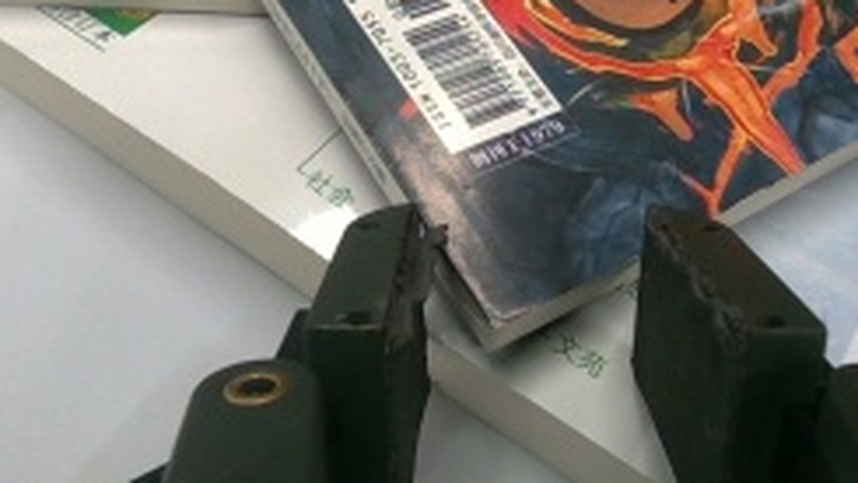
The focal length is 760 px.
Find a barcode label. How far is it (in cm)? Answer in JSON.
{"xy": [481, 96], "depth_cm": 10.7}
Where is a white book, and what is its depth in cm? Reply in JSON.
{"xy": [180, 89], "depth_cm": 12.4}
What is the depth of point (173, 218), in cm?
13.2
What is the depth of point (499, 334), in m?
0.099
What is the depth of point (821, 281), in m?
0.122
